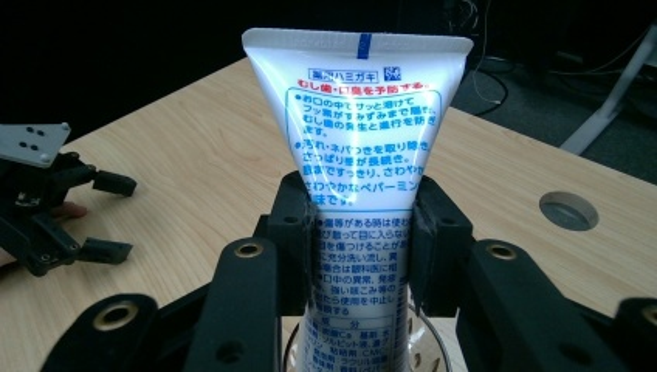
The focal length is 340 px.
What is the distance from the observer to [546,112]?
145.8 cm

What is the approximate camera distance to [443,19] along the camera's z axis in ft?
5.173

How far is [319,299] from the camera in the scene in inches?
3.49

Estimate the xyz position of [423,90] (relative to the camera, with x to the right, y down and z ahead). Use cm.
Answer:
(2.4, -2.4, 8.5)

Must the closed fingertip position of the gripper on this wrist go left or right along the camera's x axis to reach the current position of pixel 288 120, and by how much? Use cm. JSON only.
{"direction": "left", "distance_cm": 1.9}

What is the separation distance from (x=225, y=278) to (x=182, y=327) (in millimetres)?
14

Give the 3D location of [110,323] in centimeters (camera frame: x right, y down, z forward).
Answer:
(-3.7, 2.3, 5.6)

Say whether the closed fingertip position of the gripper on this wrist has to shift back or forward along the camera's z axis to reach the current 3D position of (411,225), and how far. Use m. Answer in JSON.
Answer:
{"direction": "back", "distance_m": 0.024}

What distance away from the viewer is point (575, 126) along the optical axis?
137.8cm

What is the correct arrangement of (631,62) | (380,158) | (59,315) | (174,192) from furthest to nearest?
(631,62) > (174,192) > (59,315) > (380,158)

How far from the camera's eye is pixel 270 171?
39.8cm

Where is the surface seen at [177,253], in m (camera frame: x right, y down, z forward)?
(-0.148, 0.067, 0.330)

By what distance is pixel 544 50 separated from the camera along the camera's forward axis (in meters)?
1.367

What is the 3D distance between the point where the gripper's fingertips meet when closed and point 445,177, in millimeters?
281

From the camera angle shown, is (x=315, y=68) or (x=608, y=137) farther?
(x=608, y=137)

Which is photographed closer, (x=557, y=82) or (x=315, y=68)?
(x=315, y=68)

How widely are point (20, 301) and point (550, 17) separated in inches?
66.89

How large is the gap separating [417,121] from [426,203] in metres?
0.021

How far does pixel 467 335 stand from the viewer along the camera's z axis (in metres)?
0.073

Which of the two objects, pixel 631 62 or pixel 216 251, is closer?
pixel 216 251

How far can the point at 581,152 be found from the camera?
4.163 ft

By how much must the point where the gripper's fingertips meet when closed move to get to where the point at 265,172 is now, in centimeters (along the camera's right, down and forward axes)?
(-8.2, -2.2, 28.3)

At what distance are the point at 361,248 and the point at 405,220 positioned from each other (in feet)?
0.043

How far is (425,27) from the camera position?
137.4cm

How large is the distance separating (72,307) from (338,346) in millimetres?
319

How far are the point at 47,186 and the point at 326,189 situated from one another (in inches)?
13.08

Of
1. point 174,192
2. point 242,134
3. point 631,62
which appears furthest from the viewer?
point 631,62
